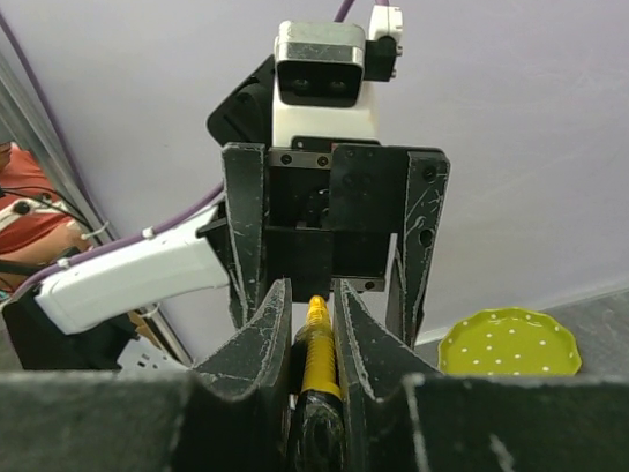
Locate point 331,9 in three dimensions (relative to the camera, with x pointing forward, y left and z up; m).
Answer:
(0.586, -0.023, 0.299)

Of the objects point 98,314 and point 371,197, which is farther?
point 98,314

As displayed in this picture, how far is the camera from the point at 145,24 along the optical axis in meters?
0.603

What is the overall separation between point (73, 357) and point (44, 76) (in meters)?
0.436

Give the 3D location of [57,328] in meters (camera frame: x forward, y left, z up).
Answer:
(0.416, 0.236, -0.084)

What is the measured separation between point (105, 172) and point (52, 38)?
199 millimetres

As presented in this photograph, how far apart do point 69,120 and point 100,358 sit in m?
0.401

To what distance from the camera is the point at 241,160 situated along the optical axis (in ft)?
0.747

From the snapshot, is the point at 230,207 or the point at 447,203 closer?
the point at 230,207

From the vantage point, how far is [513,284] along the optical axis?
78.6cm

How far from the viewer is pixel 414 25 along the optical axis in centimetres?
59.1

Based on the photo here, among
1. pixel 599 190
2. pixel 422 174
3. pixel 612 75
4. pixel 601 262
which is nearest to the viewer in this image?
pixel 422 174

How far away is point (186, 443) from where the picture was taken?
0.120ft

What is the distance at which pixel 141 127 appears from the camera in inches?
26.49

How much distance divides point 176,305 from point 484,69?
0.645m

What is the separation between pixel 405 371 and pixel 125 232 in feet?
2.504

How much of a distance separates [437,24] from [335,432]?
0.618 metres

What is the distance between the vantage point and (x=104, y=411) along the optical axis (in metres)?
0.033

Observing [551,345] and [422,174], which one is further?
[551,345]

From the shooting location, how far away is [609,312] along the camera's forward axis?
2.225 feet

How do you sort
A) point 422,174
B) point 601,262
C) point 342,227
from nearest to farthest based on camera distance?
point 422,174
point 342,227
point 601,262

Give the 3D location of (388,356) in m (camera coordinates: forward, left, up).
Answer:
(0.084, -0.014, -0.022)

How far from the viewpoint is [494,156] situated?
0.675 meters
